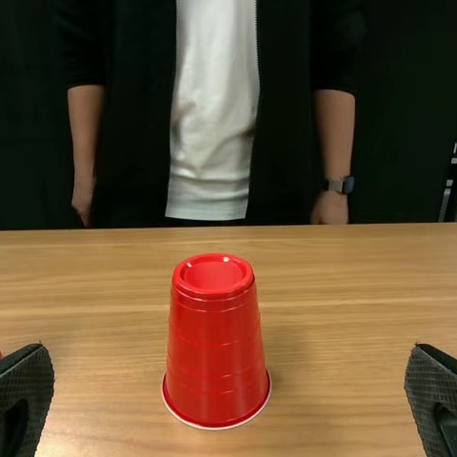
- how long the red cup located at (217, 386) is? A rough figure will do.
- Approximately 14 cm.
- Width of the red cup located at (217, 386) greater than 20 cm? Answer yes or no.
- no
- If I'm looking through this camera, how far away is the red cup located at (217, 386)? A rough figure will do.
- The red cup located at (217, 386) sits about 28 cm away.
